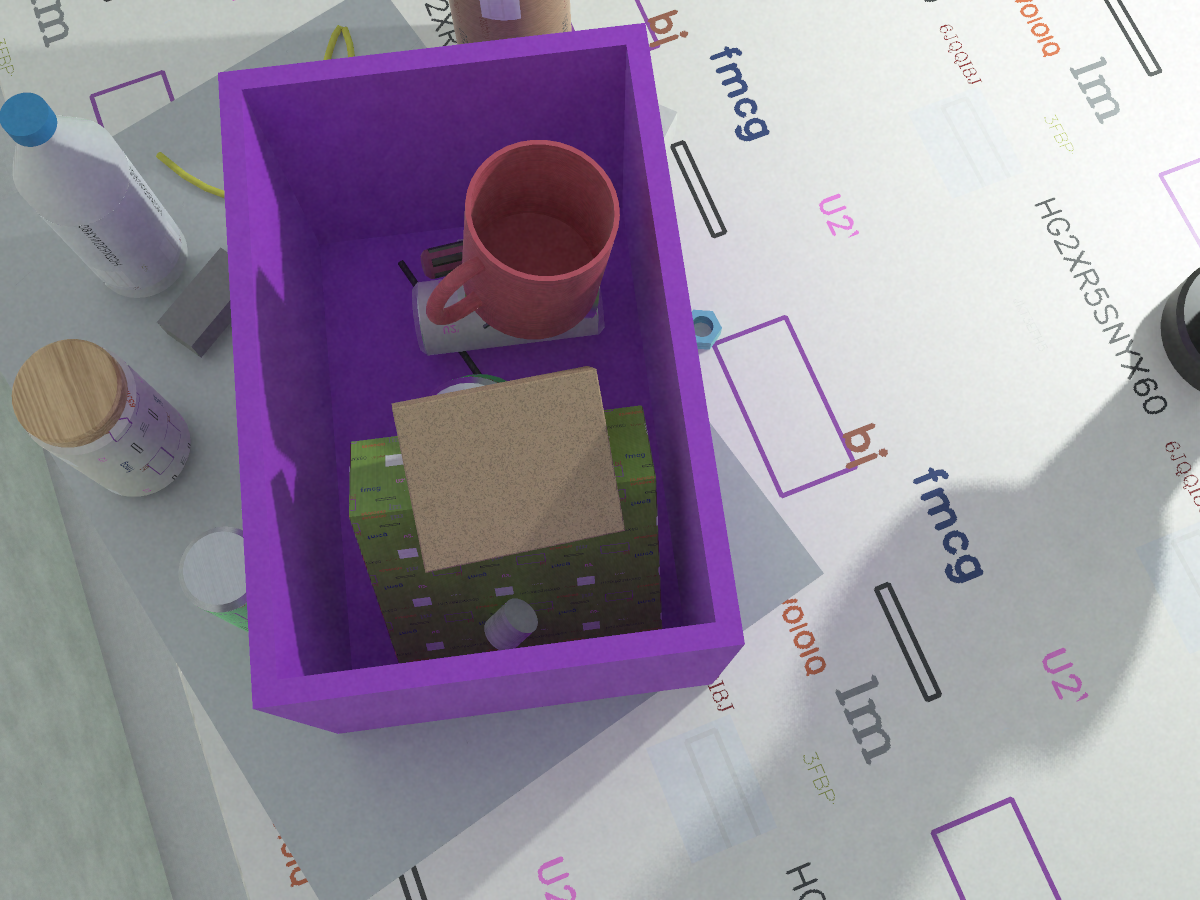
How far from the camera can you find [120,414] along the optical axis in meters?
0.811

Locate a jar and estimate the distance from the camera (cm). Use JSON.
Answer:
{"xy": [100, 417], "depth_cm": 79.8}

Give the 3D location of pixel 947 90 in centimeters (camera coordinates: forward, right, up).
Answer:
(101.3, 27.5, 28.5)

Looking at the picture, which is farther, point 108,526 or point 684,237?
point 684,237

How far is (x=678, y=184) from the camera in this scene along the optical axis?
0.992 metres

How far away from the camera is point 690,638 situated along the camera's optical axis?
2.219 feet

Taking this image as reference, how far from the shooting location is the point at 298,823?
863 millimetres

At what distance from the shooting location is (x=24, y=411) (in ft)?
2.624

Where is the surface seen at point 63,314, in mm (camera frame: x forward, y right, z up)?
(965, -405, 102)

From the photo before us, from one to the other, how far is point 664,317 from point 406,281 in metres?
0.288

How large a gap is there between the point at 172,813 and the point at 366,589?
793 mm

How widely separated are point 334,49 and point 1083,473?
66.4 cm

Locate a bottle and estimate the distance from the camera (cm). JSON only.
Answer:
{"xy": [93, 198], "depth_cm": 83.1}

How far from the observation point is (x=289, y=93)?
778mm

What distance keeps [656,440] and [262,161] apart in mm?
333

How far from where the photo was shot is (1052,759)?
34.36 inches

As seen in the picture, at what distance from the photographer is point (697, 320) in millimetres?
955

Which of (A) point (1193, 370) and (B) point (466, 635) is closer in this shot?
(B) point (466, 635)

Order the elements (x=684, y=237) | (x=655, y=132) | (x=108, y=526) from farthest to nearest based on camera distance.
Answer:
(x=684, y=237) → (x=108, y=526) → (x=655, y=132)
